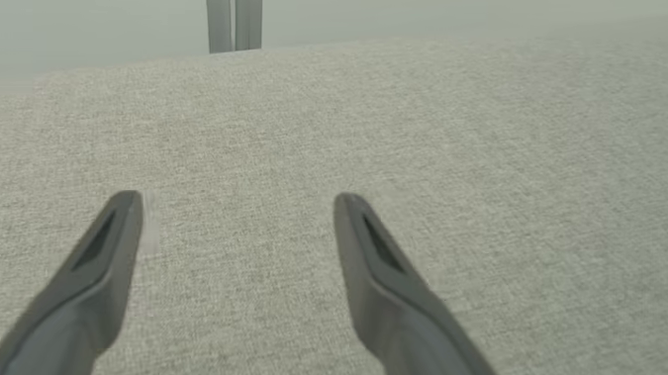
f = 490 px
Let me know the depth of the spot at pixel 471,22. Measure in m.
About 0.800 metres from the camera.
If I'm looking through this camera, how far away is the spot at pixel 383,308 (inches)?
Close to 3.5 inches.
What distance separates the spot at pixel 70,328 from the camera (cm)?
Roughly 6.6 centimetres from the viewpoint.
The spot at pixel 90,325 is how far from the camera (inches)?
Close to 2.8 inches.
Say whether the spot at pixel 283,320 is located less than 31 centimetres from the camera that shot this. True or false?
true
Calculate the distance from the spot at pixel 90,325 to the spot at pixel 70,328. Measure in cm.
0.6 centimetres
